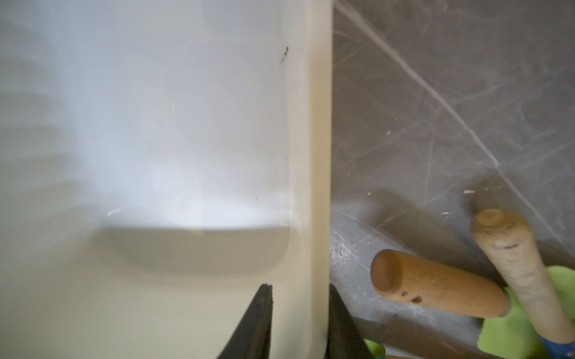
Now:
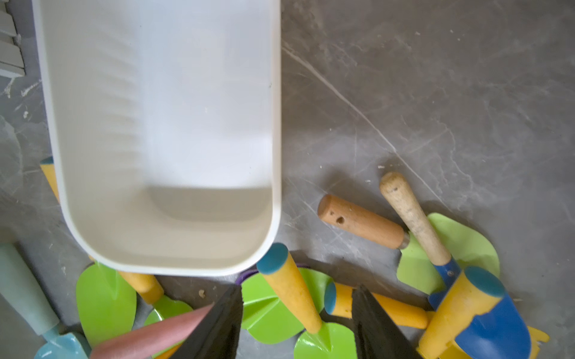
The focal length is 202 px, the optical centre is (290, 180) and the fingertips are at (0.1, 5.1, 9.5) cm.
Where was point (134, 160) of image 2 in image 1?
[73, 195]
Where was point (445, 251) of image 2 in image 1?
[569, 325]
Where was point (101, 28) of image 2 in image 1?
out of view
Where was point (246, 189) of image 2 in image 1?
[253, 229]
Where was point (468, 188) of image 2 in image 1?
out of view
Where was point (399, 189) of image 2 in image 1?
[521, 245]
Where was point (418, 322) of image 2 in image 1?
out of view
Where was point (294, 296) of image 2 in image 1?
out of view
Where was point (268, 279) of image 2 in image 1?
out of view
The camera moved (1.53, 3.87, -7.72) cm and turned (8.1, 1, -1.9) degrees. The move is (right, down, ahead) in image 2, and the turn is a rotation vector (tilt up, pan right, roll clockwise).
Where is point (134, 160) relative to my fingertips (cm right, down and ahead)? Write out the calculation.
In image 1: (73, 195)
Lens distortion: small
With the camera's turn undone = (73, 195) rotated by (-8.1, -1, 1.9) degrees = (60, 217)
Disparity in x = 60 - 134 = -74 px
Pixels from centre = 60 - 290 = -230 px
Depth = (focal length · move right - pixels from centre · move ahead) / disparity = (202 · 1.53 - (-230) · (-7.72)) / (-74) = (309.06 - 1775.6) / (-74) = -1466.54 / (-74) = 19.8 cm
Right of the camera ≈ -15.4 cm
Down from the camera ≈ -1.8 cm
From the fingertips = (right, down, depth) - fingertips = (-15.4, -1.8, 19.8) - (0.1, 5.1, 9.5) = (-15.5, -6.9, 10.3) cm
Between the fingers? no
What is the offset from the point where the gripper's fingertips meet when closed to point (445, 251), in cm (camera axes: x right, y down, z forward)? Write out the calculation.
In image 1: (569, 325)
Lens distortion: small
With the camera's turn undone = (569, 325) rotated by (-8.1, -1, 1.9) degrees = (587, 380)
Disparity in x = 587 - 445 = 142 px
Pixels from centre = 587 - 290 = 297 px
Depth = (focal length · move right - pixels from centre · move ahead) / disparity = (202 · 1.53 - 297 · (-7.72)) / 142 = (309.06 - (-2292.84)) / 142 = 2601.9 / 142 = 18.3 cm
Right of the camera ≈ 14.0 cm
Down from the camera ≈ 6.1 cm
From the fingertips = (right, down, depth) - fingertips = (14.0, 6.1, 18.3) - (0.1, 5.1, 9.5) = (13.9, 1.0, 8.8) cm
Between the fingers? no
